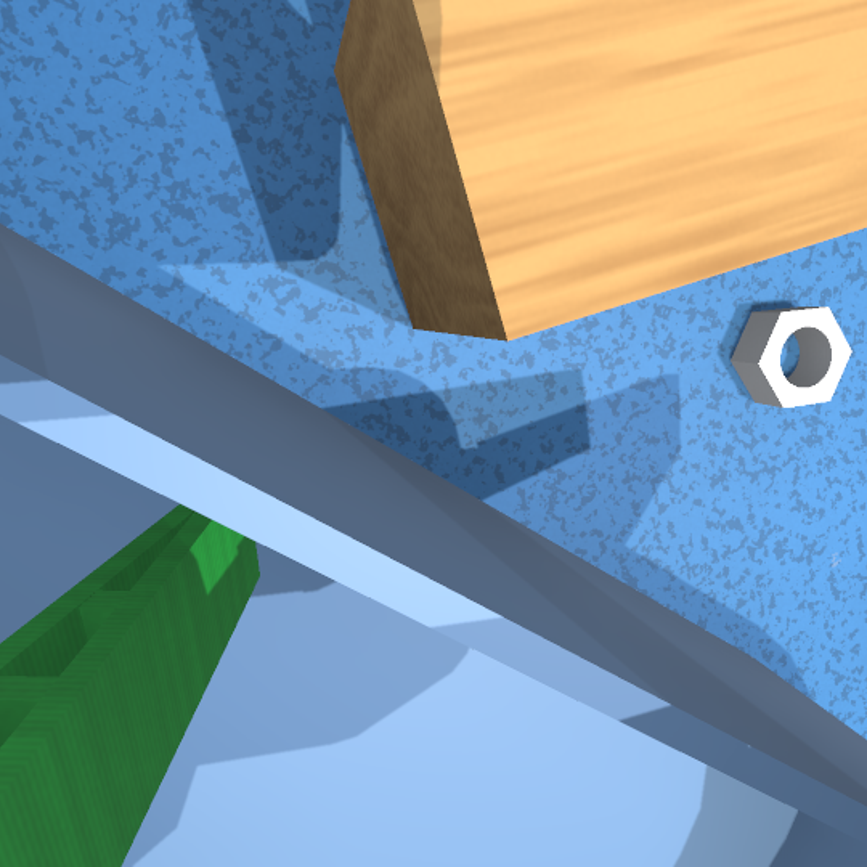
In the wrist camera view, aligning the jaws with the block takes a move of 1.0 cm right and 4.7 cm up.
Along its own axes, the gripper should go toward point column 283, row 73 by 4.7 cm left and 5.4 cm up.
Aligning the fingers with point column 419, row 382, as seen in the wrist camera, takes a vertical move of 0.2 cm up.
From the fingertips, the distance to the nut located at column 811, row 365 comes to 8.7 cm.
Compared with the jaws, point column 419, row 382 is off to the left.
Ignoring sideways offset, the block is ahead of the fingertips along the approach axis by 0.7 cm.
In this image, point column 434, row 416 sits on the gripper's left.
